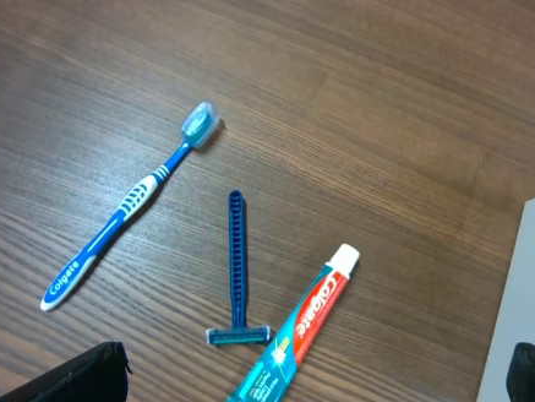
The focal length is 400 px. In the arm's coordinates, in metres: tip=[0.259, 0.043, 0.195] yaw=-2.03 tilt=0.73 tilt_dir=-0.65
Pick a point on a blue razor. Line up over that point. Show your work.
Blue razor: at (241, 335)
Going straight down, the gripper lands at: (271, 339)
Error right in the picture ≈ -0.022 m
Error up in the picture ≈ 0.004 m
Picture right, in the arm's axes = (cos(yaw), sin(yaw)) = (cos(-2.03), sin(-2.03)) = (-0.443, -0.896)
Picture up, in the arm's axes = (-sin(yaw), cos(yaw)) = (0.896, -0.443)
Move = error right × picture right + error up × picture up = -0.022 × (-0.443, -0.896) + 0.004 × (0.896, -0.443) = (0.013, 0.018) m
New position = tip + move = (0.259, 0.043) + (0.013, 0.018) = (0.272, 0.061) m
Length of the move = √(0.013² + 0.018²) = 0.022 m
Lined up to begin with (within 0.02 m)? 0.022 ≥ 0.02, so no
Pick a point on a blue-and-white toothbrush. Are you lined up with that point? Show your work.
Blue-and-white toothbrush: at (201, 123)
Going straight down, the gripper lands at: (271, 339)
Error right in the picture ≈ -0.060 m
Error up in the picture ≈ 0.160 m
Picture right, in the arm's axes = (cos(yaw), sin(yaw)) = (cos(-2.03), sin(-2.03)) = (-0.443, -0.896)
Picture up, in the arm's axes = (-sin(yaw), cos(yaw)) = (0.896, -0.443)
Move = error right × picture right + error up × picture up = -0.060 × (-0.443, -0.896) + 0.160 × (0.896, -0.443) = (0.170, -0.017) m
New position = tip + move = (0.259, 0.043) + (0.170, -0.017) = (0.429, 0.026) m
Length of the move = √(0.170² + (-0.017)²) = 0.171 m
Lined up (within 0.02 m)? 0.171 ≥ 0.02, so no
